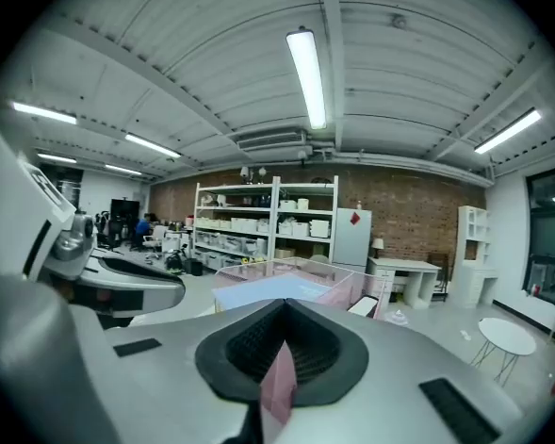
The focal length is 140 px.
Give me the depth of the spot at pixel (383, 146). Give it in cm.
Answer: 219.9cm.
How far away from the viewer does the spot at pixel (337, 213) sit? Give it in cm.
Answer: 203.2cm.
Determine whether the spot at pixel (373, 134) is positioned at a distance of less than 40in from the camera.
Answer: No.
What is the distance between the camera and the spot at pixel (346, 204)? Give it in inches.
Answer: 99.7in.
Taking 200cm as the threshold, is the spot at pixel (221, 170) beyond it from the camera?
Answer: Yes.
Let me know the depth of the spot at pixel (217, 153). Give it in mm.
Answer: 3372mm.
